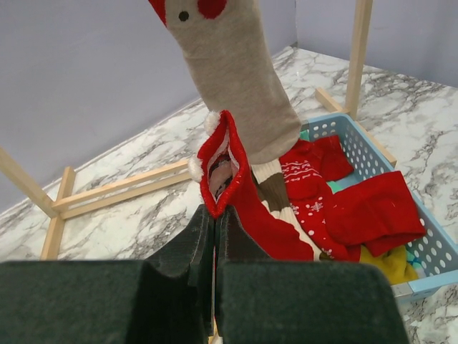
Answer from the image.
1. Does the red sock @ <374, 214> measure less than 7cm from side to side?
Nope
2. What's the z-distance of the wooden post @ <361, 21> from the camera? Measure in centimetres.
Roughly 41.9cm
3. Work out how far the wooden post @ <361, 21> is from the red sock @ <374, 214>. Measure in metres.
Roughly 0.293m
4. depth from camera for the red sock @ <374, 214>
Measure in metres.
Roughly 0.337m
